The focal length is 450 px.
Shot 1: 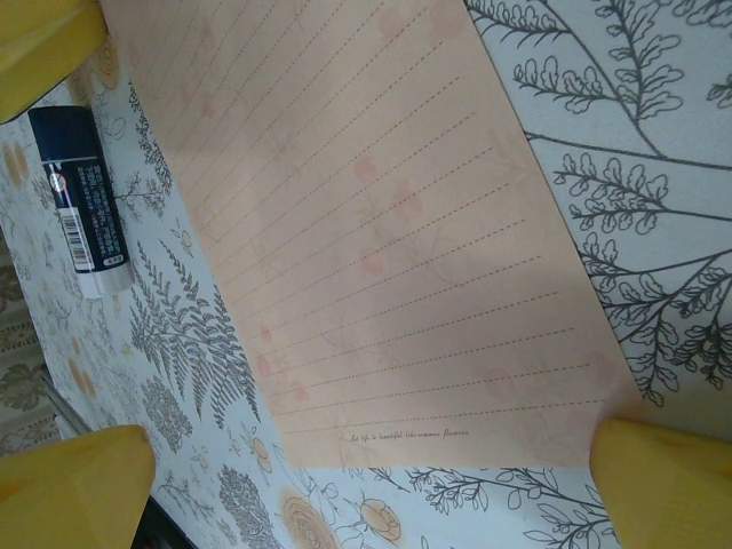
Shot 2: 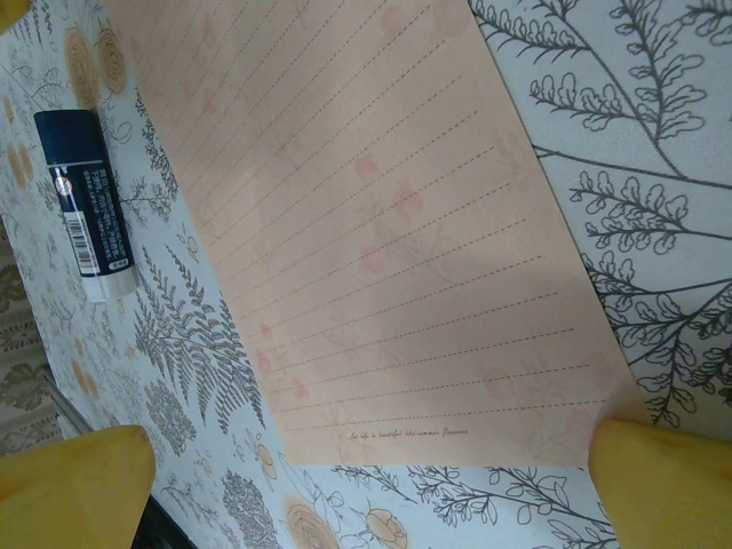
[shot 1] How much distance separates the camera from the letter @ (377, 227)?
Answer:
Close to 0.117 m.
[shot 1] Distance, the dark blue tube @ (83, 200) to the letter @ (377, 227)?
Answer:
It comes to 0.182 m.
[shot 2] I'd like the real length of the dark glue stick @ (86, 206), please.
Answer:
I'd say 0.095 m.
